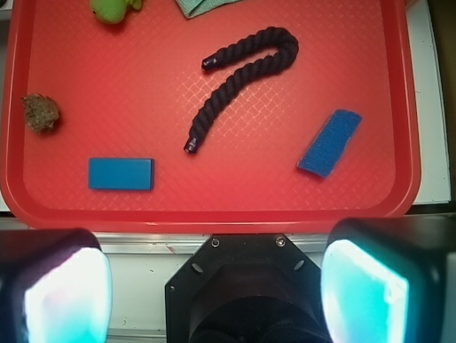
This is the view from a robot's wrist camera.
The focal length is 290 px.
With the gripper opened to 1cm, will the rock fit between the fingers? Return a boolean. False
